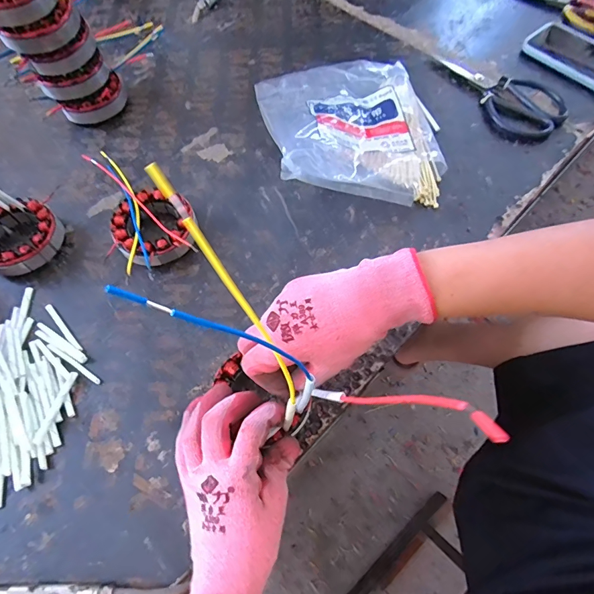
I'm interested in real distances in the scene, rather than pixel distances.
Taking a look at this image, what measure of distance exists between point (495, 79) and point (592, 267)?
0.406 metres

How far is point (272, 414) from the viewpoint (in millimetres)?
286

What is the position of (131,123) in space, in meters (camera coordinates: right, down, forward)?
(-0.222, -0.232, 0.523)

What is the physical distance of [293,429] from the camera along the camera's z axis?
1.027 feet

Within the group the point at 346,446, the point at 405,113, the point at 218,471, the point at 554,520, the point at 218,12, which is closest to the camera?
the point at 218,471

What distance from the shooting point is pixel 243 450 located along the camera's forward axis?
0.895 feet

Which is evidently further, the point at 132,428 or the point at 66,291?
the point at 66,291

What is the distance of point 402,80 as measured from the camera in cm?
52.9

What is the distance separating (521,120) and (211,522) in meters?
0.562

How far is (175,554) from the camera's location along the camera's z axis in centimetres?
29.8

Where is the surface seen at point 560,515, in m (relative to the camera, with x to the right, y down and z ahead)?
(0.280, 0.233, 0.401)

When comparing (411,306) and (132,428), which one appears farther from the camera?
(132,428)

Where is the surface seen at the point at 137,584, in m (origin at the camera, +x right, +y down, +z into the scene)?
(-0.123, 0.221, 0.286)

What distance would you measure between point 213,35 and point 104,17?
19.0cm

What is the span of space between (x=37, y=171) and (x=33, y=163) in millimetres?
17

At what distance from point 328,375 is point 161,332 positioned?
19.1 centimetres

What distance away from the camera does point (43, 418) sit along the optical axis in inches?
13.34

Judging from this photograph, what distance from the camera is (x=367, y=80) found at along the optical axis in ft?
1.740

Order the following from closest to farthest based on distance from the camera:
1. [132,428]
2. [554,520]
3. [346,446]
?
[132,428]
[554,520]
[346,446]

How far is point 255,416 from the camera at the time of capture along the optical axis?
0.285 meters

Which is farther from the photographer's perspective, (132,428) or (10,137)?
(10,137)

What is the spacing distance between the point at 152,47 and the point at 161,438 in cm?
56.6

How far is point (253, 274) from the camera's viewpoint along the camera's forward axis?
1.362 ft
